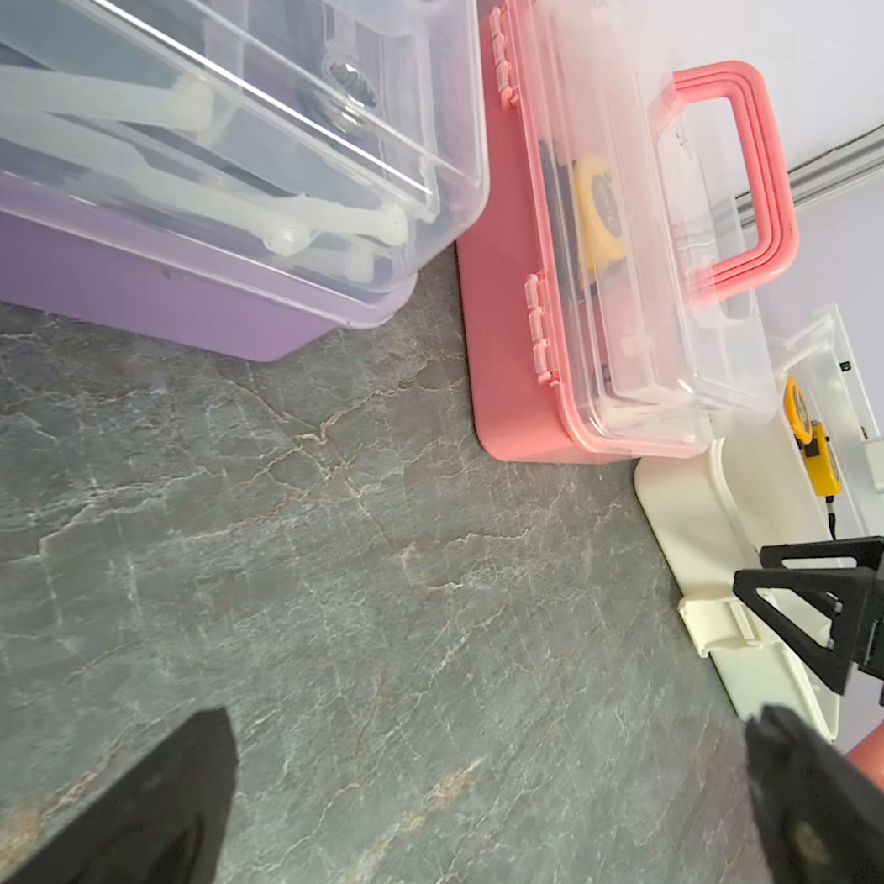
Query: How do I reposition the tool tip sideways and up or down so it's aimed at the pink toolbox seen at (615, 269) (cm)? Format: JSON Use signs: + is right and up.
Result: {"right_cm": 6.8, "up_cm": 2.4}
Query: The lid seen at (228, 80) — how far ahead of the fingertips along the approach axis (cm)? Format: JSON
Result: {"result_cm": 8.2}
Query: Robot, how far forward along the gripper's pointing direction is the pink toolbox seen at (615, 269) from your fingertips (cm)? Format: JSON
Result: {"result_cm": 22.0}
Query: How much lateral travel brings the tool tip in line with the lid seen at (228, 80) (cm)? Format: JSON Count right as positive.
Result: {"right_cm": -5.6}
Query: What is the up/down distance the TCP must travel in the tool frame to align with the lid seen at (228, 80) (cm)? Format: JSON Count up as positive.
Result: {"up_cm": 9.5}
